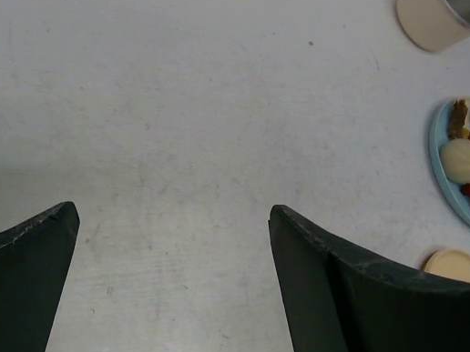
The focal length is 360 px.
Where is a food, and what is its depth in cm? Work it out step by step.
Location: (461, 155)
Edges: (461, 138), (461, 184)
Size in the image = 184 - 138 = 46 px
True size ~ 5.9 cm
Distance from the camera = focal length * true size / size in the image = 360 * 5.9 / 46 = 46.2 cm
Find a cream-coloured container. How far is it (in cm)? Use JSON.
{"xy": [439, 8], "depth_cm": 47.6}
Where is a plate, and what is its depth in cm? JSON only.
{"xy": [461, 204], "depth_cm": 45.8}
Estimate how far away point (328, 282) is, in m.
0.088
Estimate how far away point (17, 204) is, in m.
0.284
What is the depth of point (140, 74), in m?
0.352
